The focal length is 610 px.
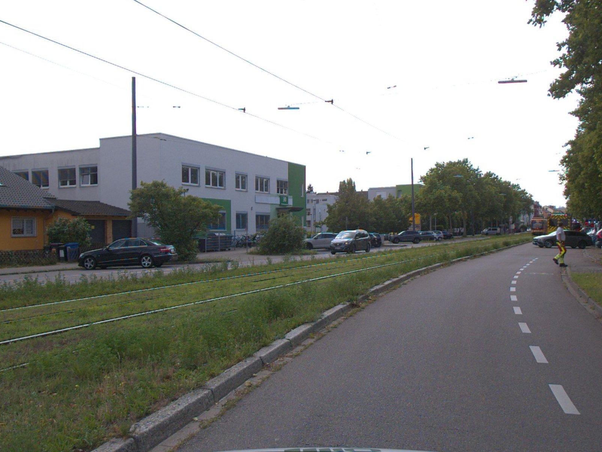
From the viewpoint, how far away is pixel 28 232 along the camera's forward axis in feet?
136

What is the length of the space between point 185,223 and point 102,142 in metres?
20.6

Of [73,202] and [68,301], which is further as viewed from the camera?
[73,202]

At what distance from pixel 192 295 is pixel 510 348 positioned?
28.2 ft

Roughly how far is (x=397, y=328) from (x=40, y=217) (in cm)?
3845

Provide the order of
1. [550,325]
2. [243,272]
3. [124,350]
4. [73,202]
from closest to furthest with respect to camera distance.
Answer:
[124,350]
[550,325]
[243,272]
[73,202]

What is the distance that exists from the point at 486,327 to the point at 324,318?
8.16 feet

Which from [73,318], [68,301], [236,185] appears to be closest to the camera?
[73,318]

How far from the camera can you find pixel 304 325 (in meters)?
8.71

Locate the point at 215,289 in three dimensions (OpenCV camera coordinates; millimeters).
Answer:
(-2267, 1594, 16073)

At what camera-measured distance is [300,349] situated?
24.8 feet

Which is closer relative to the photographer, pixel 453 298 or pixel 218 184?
pixel 453 298

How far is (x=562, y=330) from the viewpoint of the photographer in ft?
29.9

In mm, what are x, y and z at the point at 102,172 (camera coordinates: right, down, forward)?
(-17098, -4399, 52143)

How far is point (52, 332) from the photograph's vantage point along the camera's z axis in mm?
9493

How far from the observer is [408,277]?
59.9 feet

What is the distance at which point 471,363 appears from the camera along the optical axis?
22.8 feet

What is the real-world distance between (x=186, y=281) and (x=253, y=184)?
45.6 m

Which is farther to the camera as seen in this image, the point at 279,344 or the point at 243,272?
the point at 243,272

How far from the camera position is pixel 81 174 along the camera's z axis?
53.4m

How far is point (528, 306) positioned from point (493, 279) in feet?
19.8

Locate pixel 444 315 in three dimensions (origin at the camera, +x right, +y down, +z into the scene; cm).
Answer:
(252, 149, 1066)

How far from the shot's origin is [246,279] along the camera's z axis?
19362 millimetres
